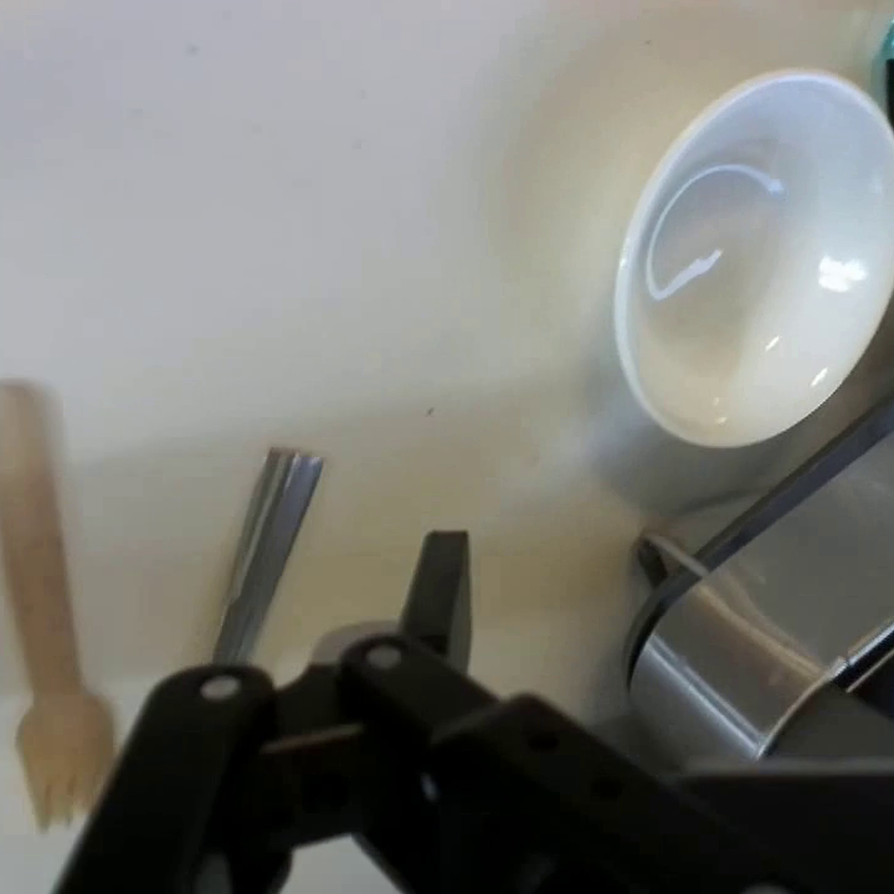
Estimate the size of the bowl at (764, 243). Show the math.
True span ≈ 13.6 cm
Edge pixels: (687, 441), (833, 75)
Span in the image = √((833 - 687)² + (441 - 75)²) = 394 px
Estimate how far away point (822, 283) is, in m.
0.374
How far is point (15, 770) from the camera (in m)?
0.295
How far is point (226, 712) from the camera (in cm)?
10.2
